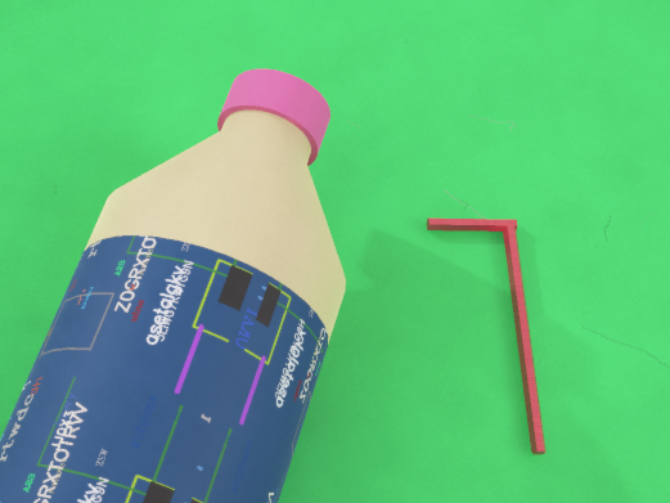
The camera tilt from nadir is 28°.
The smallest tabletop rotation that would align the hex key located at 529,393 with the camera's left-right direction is 87°.
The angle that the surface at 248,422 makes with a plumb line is 48°.
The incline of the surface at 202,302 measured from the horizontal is 4°.
